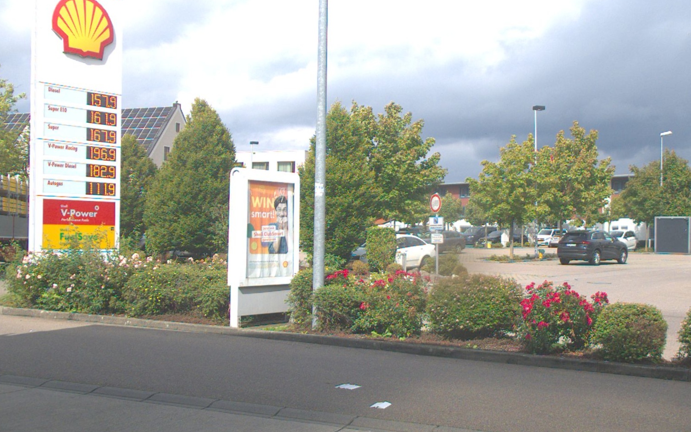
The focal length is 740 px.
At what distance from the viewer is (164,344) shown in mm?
10928

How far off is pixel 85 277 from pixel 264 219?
393 cm

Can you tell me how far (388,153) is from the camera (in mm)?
30499

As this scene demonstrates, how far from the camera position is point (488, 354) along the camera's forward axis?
9.41 meters

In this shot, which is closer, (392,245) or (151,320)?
(151,320)

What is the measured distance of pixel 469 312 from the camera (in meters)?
10.1

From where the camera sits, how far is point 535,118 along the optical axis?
4158 centimetres

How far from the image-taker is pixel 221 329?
1198cm

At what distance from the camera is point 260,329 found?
12942mm

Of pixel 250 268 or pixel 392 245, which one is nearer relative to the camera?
pixel 250 268

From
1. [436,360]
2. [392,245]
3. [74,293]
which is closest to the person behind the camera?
[436,360]

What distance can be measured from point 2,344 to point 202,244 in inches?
851

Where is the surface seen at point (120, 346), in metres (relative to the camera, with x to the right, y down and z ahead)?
(-3.23, 1.79, 10.72)

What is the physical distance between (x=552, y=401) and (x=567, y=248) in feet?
97.8

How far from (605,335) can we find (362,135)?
64.3 ft

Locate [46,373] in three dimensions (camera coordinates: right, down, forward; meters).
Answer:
(-3.43, 1.73, 8.61)

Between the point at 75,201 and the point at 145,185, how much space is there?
21.3 meters

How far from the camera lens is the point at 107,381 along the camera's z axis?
26.7 ft

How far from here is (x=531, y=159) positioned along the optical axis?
39231mm

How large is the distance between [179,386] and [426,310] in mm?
4545

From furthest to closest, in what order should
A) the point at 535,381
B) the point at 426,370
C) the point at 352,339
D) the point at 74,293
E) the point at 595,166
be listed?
the point at 595,166, the point at 74,293, the point at 352,339, the point at 426,370, the point at 535,381

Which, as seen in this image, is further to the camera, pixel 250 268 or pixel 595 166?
pixel 595 166

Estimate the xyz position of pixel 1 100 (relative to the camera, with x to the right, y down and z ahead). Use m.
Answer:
(-28.12, -8.99, 61.77)
